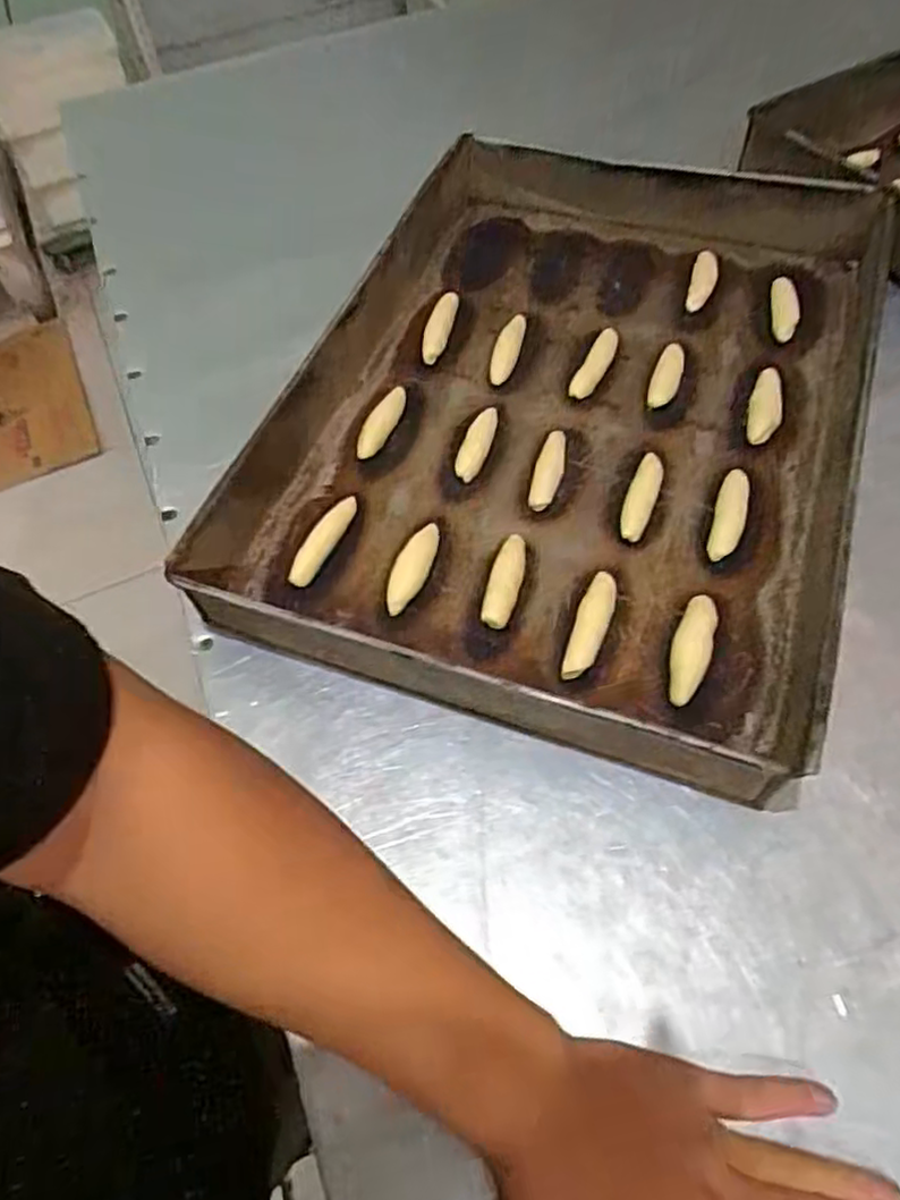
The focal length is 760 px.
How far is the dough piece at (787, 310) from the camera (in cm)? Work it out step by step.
Edges: (782, 276), (786, 343)
True span ~ 5.3 cm
Span in pixels = sqrt((786 - 782)**2 + (343 - 276)**2) = 67 px
Depth = focal length * true span / span in pixels = 760 * 5.3 / 67 = 60.1 cm
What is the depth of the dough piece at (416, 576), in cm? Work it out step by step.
Edges: (433, 522), (390, 616)
True span ~ 6.7 cm
Span in pixels = sqrt((433 - 390)**2 + (616 - 522)**2) = 103 px
Depth = focal length * true span / span in pixels = 760 * 6.7 / 103 = 49.4 cm
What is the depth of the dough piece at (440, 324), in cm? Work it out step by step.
Edges: (450, 291), (426, 366)
True span ~ 6.3 cm
Span in pixels = sqrt((450 - 426)**2 + (366 - 291)**2) = 79 px
Depth = focal length * true span / span in pixels = 760 * 6.3 / 79 = 60.6 cm
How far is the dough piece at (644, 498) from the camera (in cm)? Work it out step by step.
Edges: (657, 455), (624, 541)
True span ~ 6.2 cm
Span in pixels = sqrt((657 - 624)**2 + (541 - 455)**2) = 92 px
Depth = focal length * true span / span in pixels = 760 * 6.2 / 92 = 51.2 cm
